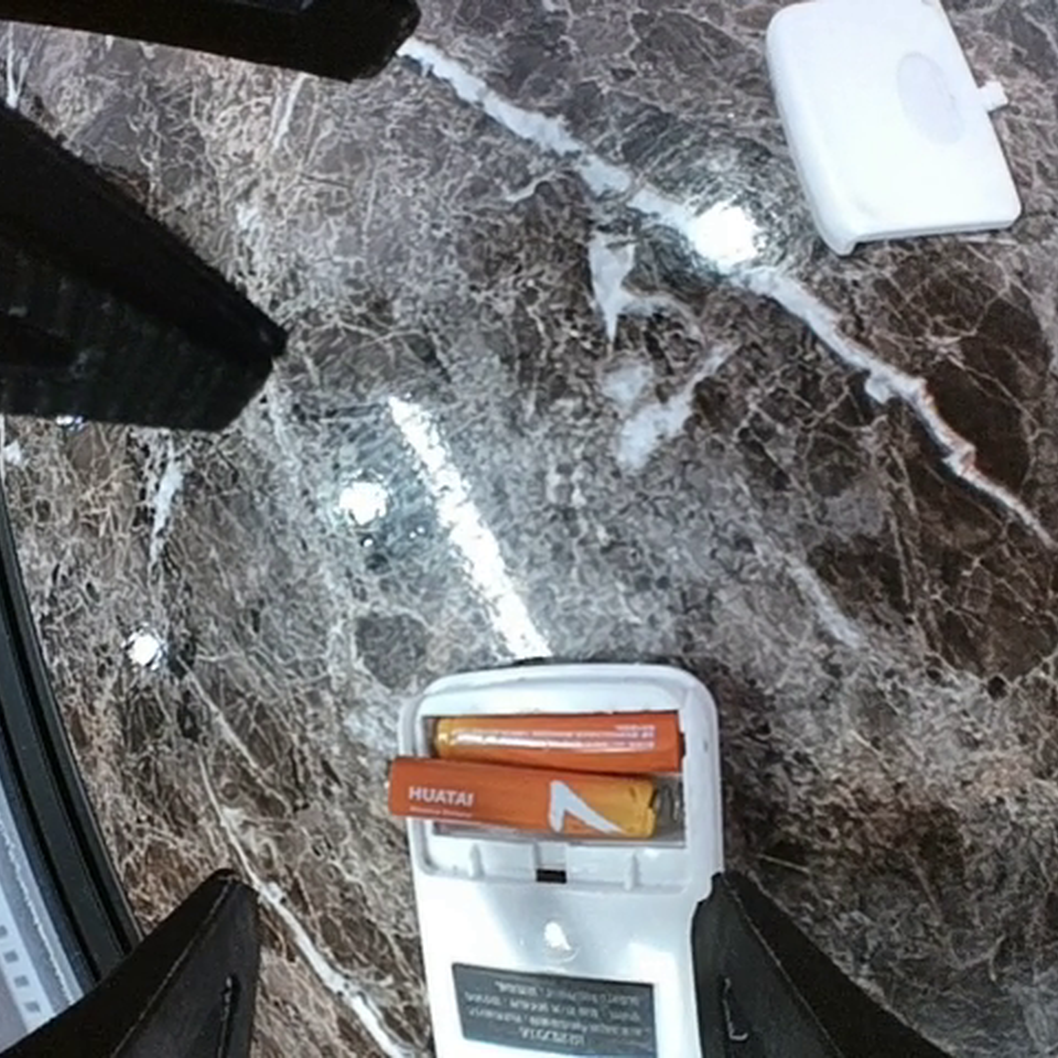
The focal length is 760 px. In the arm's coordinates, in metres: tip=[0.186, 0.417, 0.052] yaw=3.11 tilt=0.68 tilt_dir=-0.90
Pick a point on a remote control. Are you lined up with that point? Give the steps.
Remote control: at (565, 970)
Where the gripper would land, going straight down: (544, 861)
Offset right in the image ≈ 0.005 m
Offset up in the image ≈ -0.020 m
Image right, in the arm's axes = (cos(yaw), sin(yaw)) = (cos(3.11), sin(3.11)) = (-1.000, 0.032)
Image up, in the arm's axes = (-sin(yaw), cos(yaw)) = (-0.032, -1.000)
Move = offset right · image right + offset up · image up = 0.005 · (-1.000, 0.032) + (-0.020) · (-0.032, -1.000) = (-0.004, 0.020) m
Goal = tip + move = (0.186, 0.417) + (-0.004, 0.020) = (0.182, 0.437) m
Distance to move = √((-0.004)² + 0.020²) = 0.02040 m
Lined up (within 0.02 m)? 0.02040 ≥ 0.02, so no
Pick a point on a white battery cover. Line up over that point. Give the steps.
White battery cover: at (891, 122)
Where the gripper would land, going straight down: (544, 861)
Offset right in the image ≈ 0.060 m
Offset up in the image ≈ 0.119 m
Image right, in the arm's axes = (cos(yaw), sin(yaw)) = (cos(3.11), sin(3.11)) = (-1.000, 0.032)
Image up, in the arm's axes = (-sin(yaw), cos(yaw)) = (-0.032, -1.000)
Move = offset right · image right + offset up · image up = 0.060 · (-1.000, 0.032) + 0.119 · (-0.032, -1.000) = (-0.064, -0.117) m
Goal = tip + move = (0.186, 0.417) + (-0.064, -0.117) = (0.122, 0.300) m
Distance to move = √((-0.064)² + (-0.117)²) = 0.133 m
Lined up before the move (within 0.02 m)? 0.133 ≥ 0.02, so no
